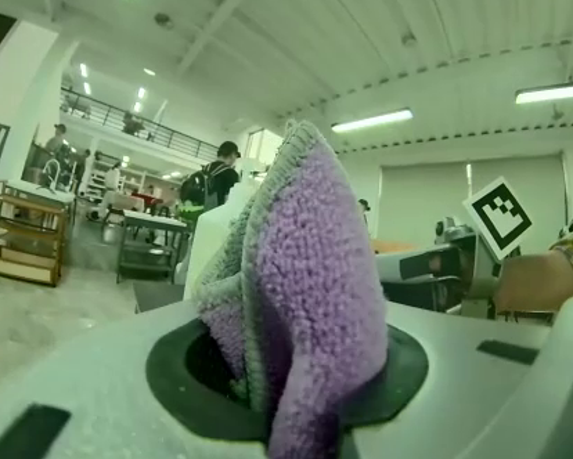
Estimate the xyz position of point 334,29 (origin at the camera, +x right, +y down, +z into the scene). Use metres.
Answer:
(0.514, -1.945, 1.469)

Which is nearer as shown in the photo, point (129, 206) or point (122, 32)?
point (122, 32)

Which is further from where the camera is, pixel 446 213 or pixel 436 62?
pixel 446 213

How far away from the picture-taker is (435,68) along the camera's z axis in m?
1.67

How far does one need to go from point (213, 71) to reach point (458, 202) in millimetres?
4829

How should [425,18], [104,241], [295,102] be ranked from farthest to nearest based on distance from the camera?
[295,102], [104,241], [425,18]

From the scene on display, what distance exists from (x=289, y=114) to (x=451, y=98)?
2.63 metres

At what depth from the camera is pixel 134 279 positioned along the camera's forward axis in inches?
86.18

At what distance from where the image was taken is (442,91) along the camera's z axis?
2034 mm

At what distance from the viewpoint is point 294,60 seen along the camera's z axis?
6.612ft

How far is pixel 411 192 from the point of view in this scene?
405.5cm

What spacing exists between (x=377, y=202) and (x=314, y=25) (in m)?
3.78

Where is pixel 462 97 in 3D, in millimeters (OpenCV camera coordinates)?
(2454, -1643, 2000)

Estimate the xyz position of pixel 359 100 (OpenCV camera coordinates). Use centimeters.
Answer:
(110.7, -185.9, 262.1)

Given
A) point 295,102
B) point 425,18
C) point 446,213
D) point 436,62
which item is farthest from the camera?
point 446,213

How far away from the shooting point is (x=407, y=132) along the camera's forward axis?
10.817 feet

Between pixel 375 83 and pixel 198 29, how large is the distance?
2.27m

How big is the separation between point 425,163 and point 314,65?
3.18 m

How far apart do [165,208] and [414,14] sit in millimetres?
3821

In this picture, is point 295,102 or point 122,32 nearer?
point 122,32

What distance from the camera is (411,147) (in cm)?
379.1

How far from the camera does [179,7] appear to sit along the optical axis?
123.3 cm

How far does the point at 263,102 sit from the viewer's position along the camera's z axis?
3.10 metres
